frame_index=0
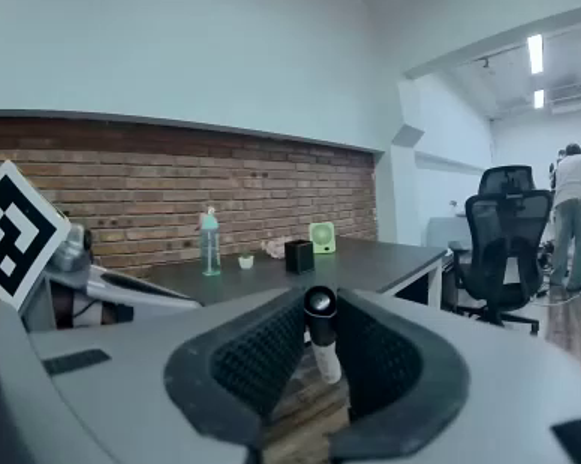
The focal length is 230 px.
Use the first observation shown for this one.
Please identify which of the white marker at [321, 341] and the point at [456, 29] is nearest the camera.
the white marker at [321, 341]
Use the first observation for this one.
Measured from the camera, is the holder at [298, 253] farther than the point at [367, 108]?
no
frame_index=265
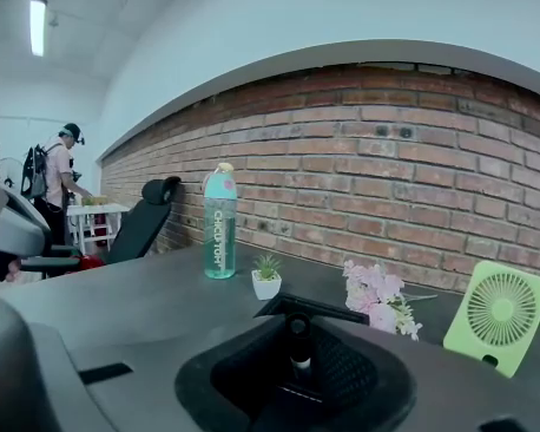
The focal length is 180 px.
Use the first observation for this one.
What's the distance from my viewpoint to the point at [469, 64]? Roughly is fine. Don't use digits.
two hundred eighteen centimetres
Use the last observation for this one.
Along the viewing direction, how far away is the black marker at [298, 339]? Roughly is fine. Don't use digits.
nine centimetres
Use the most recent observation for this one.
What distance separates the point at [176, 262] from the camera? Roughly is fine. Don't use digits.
fifty centimetres
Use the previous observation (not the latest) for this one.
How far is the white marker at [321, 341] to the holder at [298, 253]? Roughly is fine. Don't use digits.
seventy-eight centimetres
